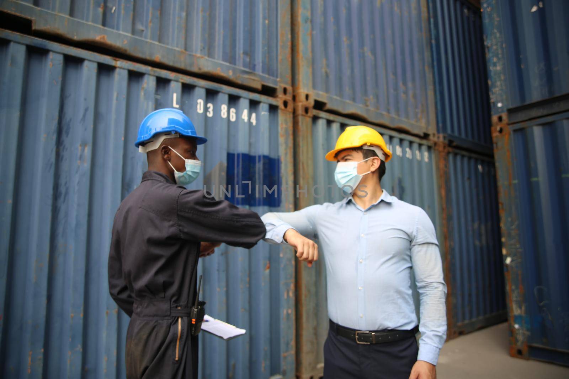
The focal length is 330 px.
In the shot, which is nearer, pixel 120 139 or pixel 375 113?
pixel 120 139

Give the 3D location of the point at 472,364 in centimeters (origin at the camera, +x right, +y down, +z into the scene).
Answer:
(231, 215, 408)

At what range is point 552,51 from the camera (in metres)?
4.36

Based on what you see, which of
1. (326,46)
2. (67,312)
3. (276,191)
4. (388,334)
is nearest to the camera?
(388,334)

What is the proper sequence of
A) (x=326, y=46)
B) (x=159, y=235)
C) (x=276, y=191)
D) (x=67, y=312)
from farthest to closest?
(x=326, y=46), (x=276, y=191), (x=67, y=312), (x=159, y=235)

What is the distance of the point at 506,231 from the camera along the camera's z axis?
15.0ft

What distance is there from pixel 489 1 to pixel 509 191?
284 centimetres

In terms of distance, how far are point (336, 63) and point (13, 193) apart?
11.7ft

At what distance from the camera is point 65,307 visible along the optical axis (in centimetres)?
229

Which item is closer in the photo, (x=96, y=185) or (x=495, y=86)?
(x=96, y=185)

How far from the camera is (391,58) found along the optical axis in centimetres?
491

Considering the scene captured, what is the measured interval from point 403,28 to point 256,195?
12.8 feet

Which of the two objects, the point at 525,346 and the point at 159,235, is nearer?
the point at 159,235

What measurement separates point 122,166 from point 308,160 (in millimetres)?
1899

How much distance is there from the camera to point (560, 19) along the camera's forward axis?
4.32 meters

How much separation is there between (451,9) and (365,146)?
554cm

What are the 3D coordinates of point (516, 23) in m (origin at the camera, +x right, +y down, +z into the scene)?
(3.30, -2.35, 4.71)

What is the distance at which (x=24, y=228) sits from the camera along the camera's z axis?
2.21 metres

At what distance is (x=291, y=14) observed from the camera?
3979mm

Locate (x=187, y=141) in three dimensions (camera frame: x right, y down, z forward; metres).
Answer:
(-0.56, -0.28, 1.92)

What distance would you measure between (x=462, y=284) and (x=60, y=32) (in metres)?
5.93

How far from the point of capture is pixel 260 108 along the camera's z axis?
137 inches

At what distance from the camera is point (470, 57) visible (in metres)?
6.35
